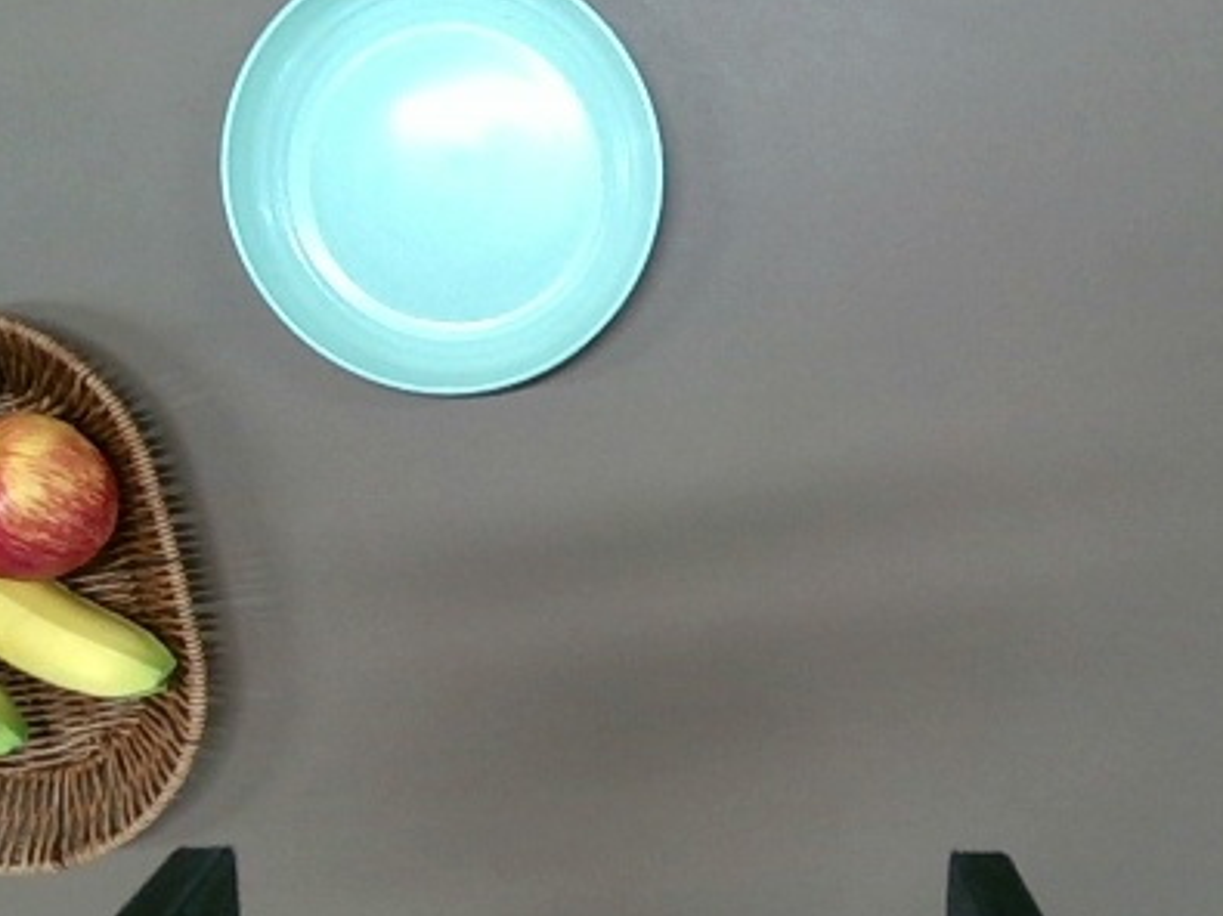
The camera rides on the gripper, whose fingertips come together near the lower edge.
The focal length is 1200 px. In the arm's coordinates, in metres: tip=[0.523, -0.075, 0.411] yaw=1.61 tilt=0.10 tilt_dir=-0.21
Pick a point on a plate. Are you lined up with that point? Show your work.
Plate: pixel (438, 131)
Going straight down, the gripper lands at: (671, 394)
Error right in the image ≈ -0.104 m
Error up in the image ≈ 0.125 m
Image right, in the arm's axes = (cos(yaw), sin(yaw)) = (cos(1.61), sin(1.61)) = (-0.039, 0.999)
Image up, in the arm's axes = (-sin(yaw), cos(yaw)) = (-0.999, -0.039)
Move = error right · image right + error up · image up = -0.104 · (-0.039, 0.999) + 0.125 · (-0.999, -0.039) = (-0.121, -0.109) m
New position = tip + move = (0.523, -0.075) + (-0.121, -0.109) = (0.402, -0.184) m
Length of the move = √((-0.121)² + (-0.109)²) = 0.163 m
Lined up (within 0.02 m)? 0.163 ≥ 0.02, so no
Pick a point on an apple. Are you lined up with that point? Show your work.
Apple: pixel (20, 502)
Going straight down, the gripper lands at: (671, 394)
Error right in the image ≈ -0.280 m
Error up in the image ≈ -0.031 m
Image right, in the arm's axes = (cos(yaw), sin(yaw)) = (cos(1.61), sin(1.61)) = (-0.039, 0.999)
Image up, in the arm's axes = (-sin(yaw), cos(yaw)) = (-0.999, -0.039)
Move = error right · image right + error up · image up = -0.280 · (-0.039, 0.999) + (-0.031) · (-0.999, -0.039) = (0.042, -0.279) m
New position = tip + move = (0.523, -0.075) + (0.042, -0.279) = (0.565, -0.354) m
Length of the move = √(0.042² + (-0.279)²) = 0.282 m
Lined up (within 0.02 m)? 0.282 ≥ 0.02, so no
